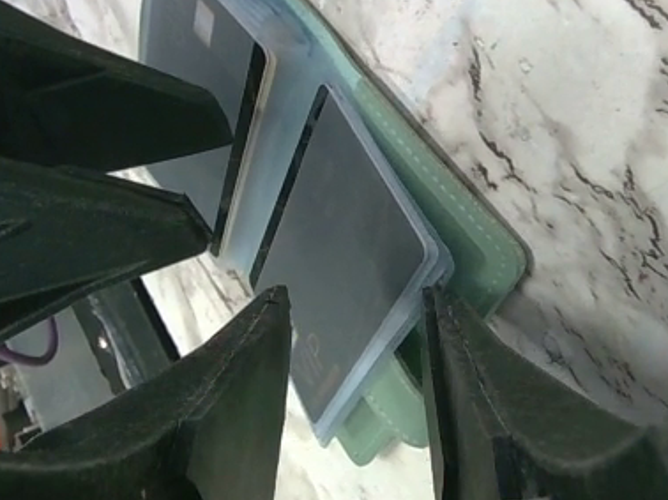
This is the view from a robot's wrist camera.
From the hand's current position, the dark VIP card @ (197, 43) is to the left.
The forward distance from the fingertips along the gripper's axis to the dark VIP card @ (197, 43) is 8 cm.
